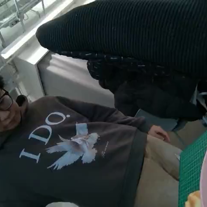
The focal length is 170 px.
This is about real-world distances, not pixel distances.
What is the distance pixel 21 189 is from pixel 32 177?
0.136 feet

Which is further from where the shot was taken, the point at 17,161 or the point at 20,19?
the point at 20,19

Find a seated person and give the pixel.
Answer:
(69, 151)

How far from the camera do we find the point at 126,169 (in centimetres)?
53.6

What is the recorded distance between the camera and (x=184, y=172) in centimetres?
44.3

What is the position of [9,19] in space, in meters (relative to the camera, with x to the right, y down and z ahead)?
(-1.432, -1.287, 2.751)

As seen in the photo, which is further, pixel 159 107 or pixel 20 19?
pixel 20 19

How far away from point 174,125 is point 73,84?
7.267ft

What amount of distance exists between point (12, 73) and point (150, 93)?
2931 millimetres

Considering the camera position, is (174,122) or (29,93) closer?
(174,122)

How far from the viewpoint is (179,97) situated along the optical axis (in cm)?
114.7

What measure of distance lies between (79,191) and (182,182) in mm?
283

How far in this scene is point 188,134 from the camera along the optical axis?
1.889 metres

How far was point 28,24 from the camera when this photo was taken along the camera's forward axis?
309.3 centimetres

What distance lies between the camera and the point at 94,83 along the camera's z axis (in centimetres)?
310.4

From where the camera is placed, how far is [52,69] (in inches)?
125.77

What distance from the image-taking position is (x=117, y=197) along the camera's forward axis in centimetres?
49.6

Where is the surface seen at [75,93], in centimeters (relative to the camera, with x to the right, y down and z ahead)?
(-52.6, -18.6, 336.5)
